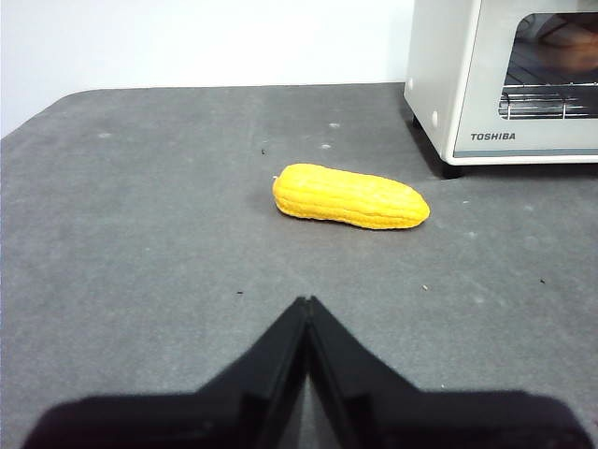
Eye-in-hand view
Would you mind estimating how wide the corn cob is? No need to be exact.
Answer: The corn cob: about 4 cm.
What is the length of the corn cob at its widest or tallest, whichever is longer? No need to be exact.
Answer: Probably 14 cm.
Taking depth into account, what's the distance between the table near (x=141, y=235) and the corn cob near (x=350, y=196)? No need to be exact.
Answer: My estimate is 18 cm.
